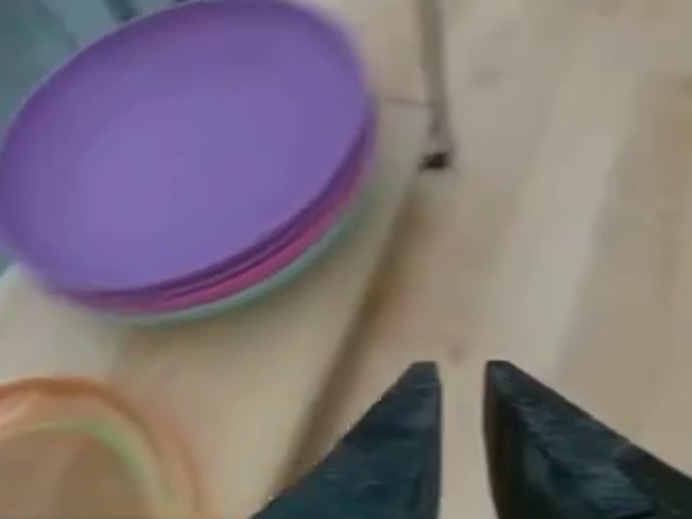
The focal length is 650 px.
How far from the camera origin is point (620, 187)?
372 millimetres

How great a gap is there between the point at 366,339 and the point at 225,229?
0.096 m

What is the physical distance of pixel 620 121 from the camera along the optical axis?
1.327 ft

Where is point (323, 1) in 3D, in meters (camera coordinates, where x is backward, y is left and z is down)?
(-0.541, 0.016, -0.211)

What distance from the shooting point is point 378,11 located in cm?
51.9

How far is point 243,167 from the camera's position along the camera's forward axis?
0.331 metres

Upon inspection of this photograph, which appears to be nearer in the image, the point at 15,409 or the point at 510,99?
the point at 15,409

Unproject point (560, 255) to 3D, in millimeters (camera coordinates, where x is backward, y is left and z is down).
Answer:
(-353, -120, -2)

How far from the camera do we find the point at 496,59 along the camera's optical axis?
46.1 centimetres

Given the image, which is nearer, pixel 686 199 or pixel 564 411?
pixel 564 411

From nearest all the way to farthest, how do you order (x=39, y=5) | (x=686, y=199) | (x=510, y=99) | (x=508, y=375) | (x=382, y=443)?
(x=382, y=443), (x=508, y=375), (x=686, y=199), (x=510, y=99), (x=39, y=5)

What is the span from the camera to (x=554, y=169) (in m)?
0.390

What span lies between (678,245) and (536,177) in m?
0.092

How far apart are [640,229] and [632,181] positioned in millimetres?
37

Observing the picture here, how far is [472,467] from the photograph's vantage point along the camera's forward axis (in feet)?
0.967

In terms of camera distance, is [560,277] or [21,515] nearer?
[21,515]

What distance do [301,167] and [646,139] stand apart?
223 mm

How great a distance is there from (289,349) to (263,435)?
0.041 m

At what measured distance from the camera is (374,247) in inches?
12.79

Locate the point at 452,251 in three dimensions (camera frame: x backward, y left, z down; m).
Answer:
(-0.369, -0.061, -0.004)

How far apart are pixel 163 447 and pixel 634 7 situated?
436 mm

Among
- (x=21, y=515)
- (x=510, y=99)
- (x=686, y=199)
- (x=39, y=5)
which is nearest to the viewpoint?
(x=21, y=515)

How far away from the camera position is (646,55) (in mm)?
435
